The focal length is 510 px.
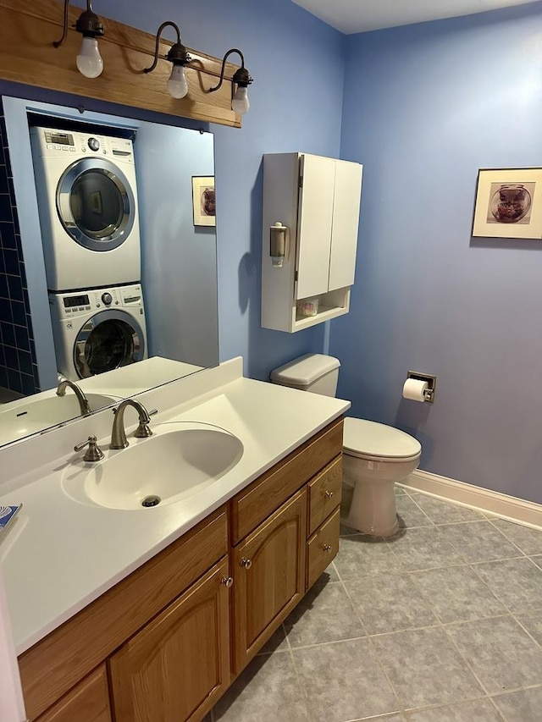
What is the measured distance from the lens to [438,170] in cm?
252

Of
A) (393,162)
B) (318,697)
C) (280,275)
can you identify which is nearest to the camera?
(318,697)

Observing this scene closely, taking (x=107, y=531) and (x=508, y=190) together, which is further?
(x=508, y=190)

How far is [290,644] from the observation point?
188 cm

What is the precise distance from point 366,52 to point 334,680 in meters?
2.81

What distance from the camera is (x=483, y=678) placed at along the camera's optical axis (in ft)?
5.78

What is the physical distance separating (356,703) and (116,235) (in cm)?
171

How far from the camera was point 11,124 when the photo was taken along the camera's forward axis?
1269 mm

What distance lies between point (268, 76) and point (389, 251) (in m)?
1.09

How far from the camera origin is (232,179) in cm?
202

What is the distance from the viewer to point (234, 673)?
61.3 inches

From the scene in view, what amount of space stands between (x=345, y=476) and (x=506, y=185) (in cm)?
158

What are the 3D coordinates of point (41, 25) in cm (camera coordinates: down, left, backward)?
(-81, 55, -122)

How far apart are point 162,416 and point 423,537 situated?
1499 millimetres

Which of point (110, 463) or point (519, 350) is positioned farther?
point (519, 350)

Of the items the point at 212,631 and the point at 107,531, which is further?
the point at 212,631

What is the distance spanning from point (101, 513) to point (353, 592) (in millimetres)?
1338

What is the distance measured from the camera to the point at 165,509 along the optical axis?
4.10 feet

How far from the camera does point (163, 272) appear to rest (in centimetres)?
180

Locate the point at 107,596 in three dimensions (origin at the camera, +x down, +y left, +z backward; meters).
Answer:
(0.48, 0.33, -1.04)

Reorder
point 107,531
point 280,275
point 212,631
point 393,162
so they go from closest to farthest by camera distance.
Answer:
point 107,531 < point 212,631 < point 280,275 < point 393,162

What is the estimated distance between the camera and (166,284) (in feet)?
5.98

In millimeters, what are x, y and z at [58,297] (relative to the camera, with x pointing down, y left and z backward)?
(-183, 611, -1460)
